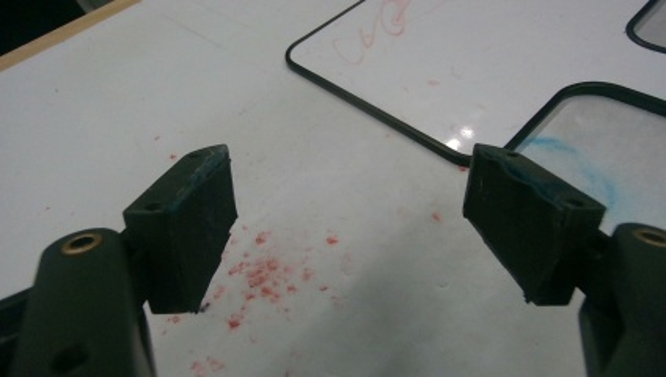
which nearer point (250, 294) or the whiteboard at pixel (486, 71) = Point (250, 294)
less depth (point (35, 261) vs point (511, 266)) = Point (511, 266)
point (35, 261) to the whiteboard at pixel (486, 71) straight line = 254 mm
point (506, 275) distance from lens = 127 mm
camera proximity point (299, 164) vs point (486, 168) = Point (486, 168)
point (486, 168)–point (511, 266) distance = 27 mm
